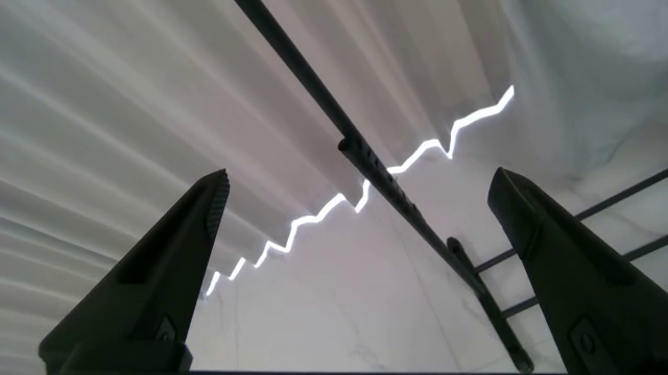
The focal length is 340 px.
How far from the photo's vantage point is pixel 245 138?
1.128 m

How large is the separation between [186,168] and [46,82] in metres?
0.417

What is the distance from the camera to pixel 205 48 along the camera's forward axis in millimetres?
892

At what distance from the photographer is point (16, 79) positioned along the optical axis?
2.610 ft

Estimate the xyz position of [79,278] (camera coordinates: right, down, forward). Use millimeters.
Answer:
(-972, 350, 1310)

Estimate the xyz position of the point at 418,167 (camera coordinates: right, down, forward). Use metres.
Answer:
(0.347, -0.086, 1.346)

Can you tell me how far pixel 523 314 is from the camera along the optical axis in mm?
907

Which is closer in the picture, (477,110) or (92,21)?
(92,21)

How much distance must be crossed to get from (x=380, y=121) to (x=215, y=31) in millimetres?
630

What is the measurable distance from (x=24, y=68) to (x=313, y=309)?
3.566 feet

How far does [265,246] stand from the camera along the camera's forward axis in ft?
4.997

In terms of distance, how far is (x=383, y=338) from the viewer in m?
1.071

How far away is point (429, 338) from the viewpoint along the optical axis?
0.998m

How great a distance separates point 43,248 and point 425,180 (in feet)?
4.506

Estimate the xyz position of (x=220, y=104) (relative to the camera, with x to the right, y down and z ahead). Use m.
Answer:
(-0.326, -0.252, 1.014)

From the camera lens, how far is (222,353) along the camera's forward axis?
137.2 centimetres

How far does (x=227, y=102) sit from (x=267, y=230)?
0.623 m

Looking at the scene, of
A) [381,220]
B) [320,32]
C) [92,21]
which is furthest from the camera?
[381,220]

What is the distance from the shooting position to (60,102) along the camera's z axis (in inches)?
33.80

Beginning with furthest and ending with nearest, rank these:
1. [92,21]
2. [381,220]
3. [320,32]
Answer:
[381,220] → [320,32] → [92,21]

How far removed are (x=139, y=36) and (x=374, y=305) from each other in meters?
1.033

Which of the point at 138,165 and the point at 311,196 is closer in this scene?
the point at 138,165

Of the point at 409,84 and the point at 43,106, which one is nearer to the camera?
the point at 43,106
